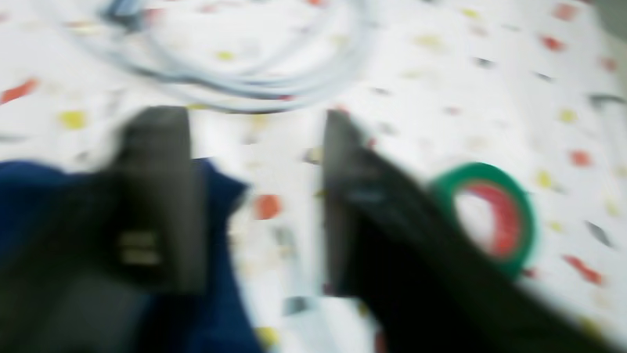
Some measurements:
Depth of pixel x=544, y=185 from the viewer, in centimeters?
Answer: roughly 24.0 centimeters
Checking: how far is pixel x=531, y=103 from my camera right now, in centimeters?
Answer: roughly 24.9 centimeters
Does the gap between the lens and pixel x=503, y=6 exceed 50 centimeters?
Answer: no
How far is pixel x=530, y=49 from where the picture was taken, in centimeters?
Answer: roughly 25.6 centimeters
